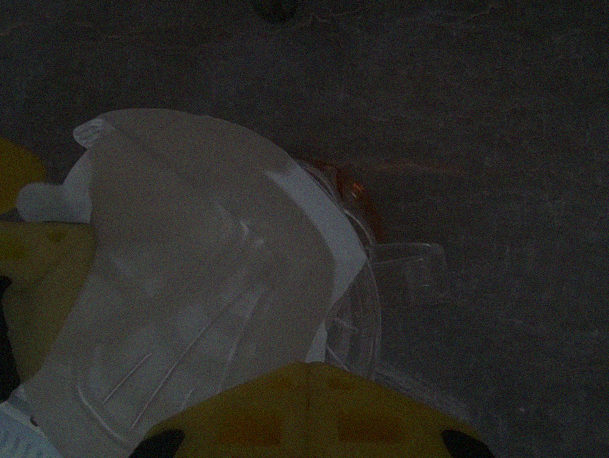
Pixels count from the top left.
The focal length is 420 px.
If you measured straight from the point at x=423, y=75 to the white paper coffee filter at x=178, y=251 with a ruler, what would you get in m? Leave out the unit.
0.192
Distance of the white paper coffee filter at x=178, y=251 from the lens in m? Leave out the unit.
0.132
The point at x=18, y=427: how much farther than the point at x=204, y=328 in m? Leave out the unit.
0.203
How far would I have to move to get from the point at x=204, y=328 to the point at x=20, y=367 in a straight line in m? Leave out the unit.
0.053
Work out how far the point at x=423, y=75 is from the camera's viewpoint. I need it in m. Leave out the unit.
0.253
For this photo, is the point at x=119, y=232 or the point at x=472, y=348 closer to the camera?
point at x=119, y=232
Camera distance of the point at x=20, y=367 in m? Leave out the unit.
0.101
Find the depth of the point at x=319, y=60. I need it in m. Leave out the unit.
0.265
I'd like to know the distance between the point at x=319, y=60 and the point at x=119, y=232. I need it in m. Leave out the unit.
0.187
